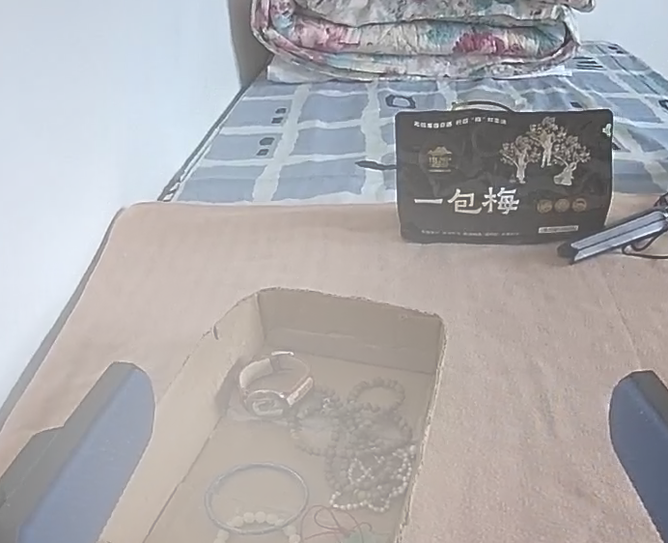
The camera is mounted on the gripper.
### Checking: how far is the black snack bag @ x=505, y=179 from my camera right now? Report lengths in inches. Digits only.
23.9

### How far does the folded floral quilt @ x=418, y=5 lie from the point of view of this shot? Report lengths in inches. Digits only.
45.7

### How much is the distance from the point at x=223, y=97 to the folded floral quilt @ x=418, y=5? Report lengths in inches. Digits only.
17.9

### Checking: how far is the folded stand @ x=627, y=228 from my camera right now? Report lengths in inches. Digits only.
23.9

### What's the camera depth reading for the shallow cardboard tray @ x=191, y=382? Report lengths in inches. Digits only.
16.7

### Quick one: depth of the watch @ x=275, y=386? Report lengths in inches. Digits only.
18.4

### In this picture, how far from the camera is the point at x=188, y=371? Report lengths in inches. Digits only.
16.6

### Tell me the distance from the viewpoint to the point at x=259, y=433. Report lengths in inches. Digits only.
17.3

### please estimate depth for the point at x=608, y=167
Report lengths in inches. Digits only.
23.0

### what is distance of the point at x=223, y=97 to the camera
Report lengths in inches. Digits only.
45.9

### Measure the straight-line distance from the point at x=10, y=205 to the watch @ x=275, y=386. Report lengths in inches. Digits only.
11.6

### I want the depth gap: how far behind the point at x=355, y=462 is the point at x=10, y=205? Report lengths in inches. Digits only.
3.5

